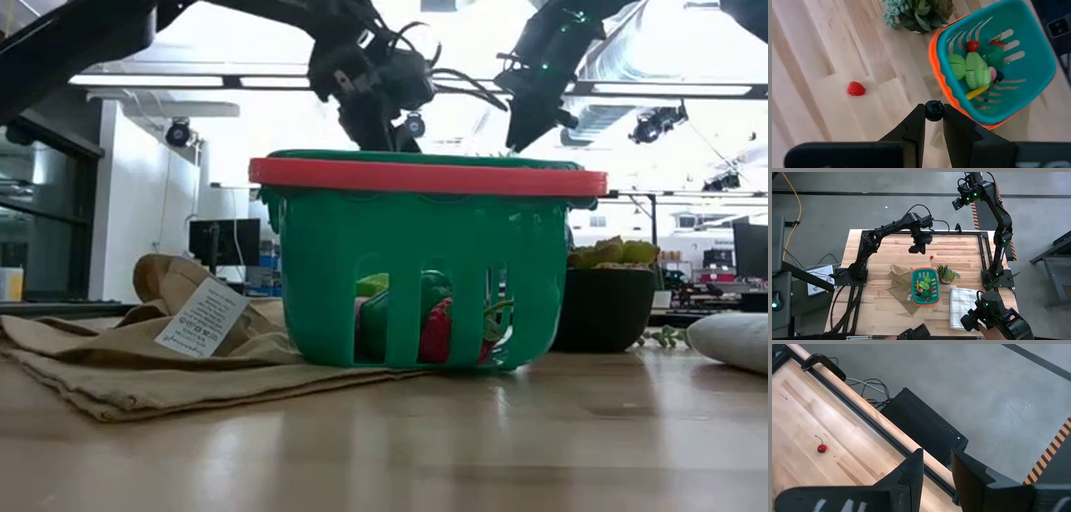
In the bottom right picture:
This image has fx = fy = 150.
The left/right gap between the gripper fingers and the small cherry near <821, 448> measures 0.301 m to the left.
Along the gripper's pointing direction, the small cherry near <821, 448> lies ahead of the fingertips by 0.280 m.
